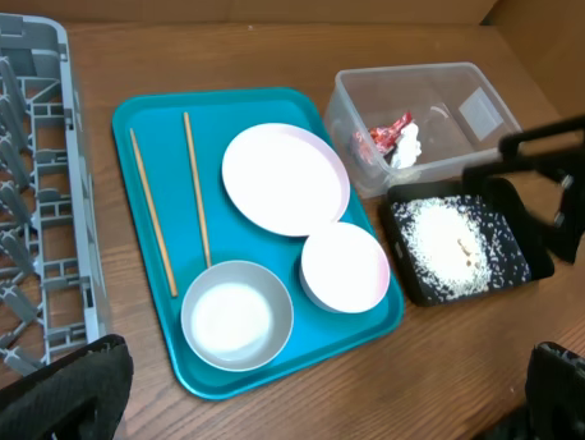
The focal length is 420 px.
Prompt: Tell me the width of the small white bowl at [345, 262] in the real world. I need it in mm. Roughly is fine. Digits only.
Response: 116

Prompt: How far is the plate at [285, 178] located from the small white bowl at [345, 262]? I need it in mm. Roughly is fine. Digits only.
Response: 151

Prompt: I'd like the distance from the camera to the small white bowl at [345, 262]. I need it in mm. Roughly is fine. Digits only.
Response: 552

